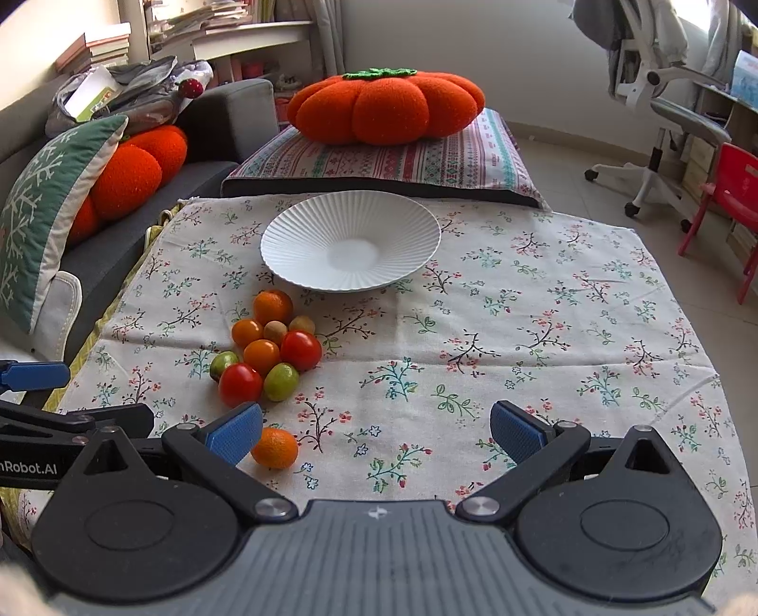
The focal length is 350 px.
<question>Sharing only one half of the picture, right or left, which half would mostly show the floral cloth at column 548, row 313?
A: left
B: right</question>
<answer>B: right</answer>
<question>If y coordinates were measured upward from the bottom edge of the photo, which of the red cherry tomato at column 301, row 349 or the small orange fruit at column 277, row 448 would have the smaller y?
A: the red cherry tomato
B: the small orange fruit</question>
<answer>B: the small orange fruit</answer>
